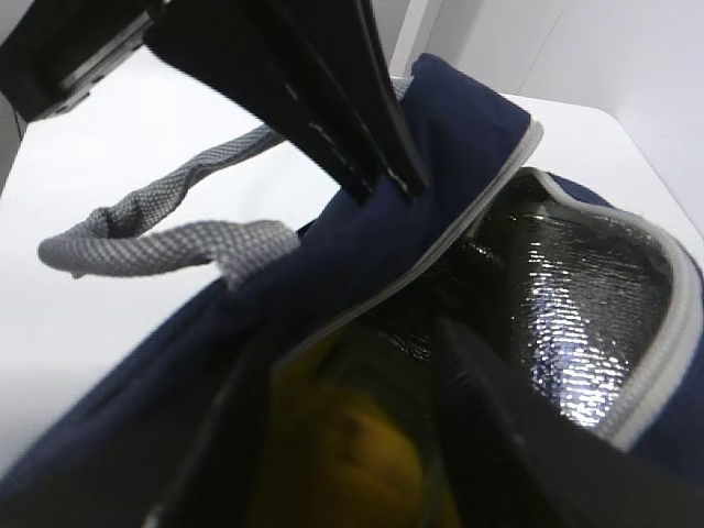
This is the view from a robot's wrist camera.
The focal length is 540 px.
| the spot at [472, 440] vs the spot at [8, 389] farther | spot at [8, 389] |
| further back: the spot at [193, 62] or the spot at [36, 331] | spot at [36, 331] |
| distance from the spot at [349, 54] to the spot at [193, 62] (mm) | 37 |
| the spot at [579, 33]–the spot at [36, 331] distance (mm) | 716 |
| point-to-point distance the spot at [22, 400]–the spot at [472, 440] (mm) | 281 |
